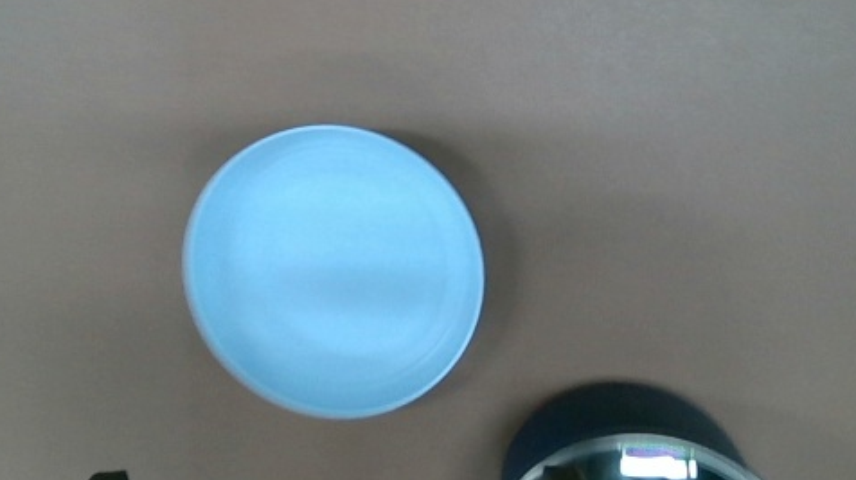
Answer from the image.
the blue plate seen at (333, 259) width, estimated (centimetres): 20.1
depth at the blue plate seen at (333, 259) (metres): 0.468
